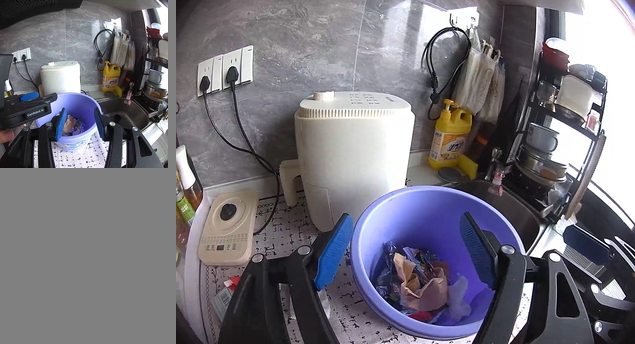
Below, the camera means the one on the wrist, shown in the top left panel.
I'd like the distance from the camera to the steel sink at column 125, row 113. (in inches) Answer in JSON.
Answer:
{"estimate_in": 21.5}
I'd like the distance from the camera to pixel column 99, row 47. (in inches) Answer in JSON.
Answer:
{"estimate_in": 21.4}
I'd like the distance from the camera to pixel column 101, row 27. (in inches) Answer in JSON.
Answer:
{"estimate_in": 19.2}
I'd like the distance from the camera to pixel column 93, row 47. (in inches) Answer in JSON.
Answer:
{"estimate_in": 21.2}
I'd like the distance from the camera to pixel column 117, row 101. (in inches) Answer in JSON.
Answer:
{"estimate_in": 22.0}
